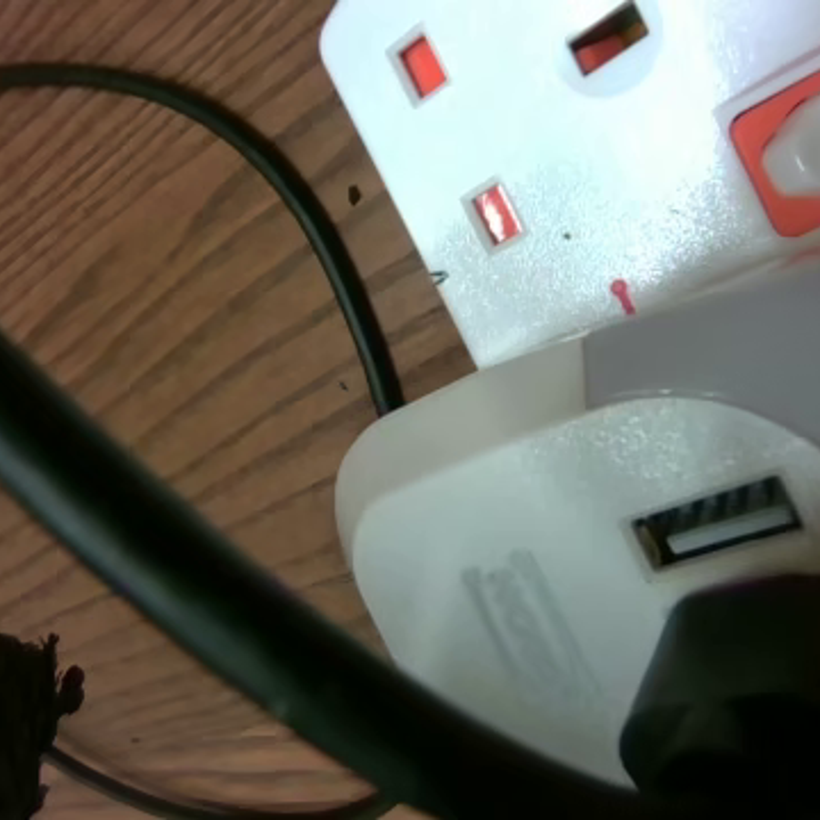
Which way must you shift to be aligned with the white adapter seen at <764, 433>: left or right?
right
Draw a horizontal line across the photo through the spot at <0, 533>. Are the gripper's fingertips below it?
yes
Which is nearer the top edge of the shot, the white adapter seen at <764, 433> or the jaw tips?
the white adapter seen at <764, 433>
